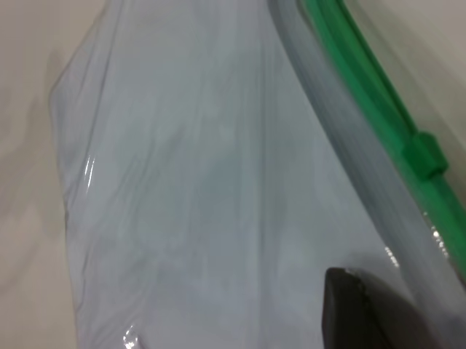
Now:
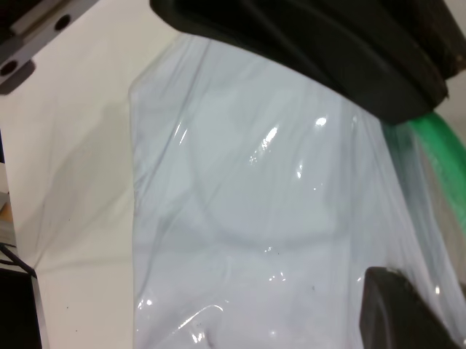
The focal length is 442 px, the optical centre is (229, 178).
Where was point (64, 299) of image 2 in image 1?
out of view
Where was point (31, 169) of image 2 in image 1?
out of view
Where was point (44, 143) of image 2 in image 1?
out of view
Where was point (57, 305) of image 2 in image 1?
out of view
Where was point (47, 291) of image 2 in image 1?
out of view
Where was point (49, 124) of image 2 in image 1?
out of view
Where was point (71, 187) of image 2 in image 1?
out of view
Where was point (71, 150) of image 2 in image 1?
out of view
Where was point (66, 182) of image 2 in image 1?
out of view
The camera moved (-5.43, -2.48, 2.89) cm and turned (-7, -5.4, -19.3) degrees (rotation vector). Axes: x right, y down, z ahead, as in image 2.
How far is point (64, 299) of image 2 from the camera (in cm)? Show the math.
Match in image 1: out of view, so can't triangulate
Estimated depth ≈ 36.2 cm
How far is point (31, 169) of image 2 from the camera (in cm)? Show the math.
Match in image 1: out of view, so can't triangulate
Estimated depth ≈ 50.7 cm
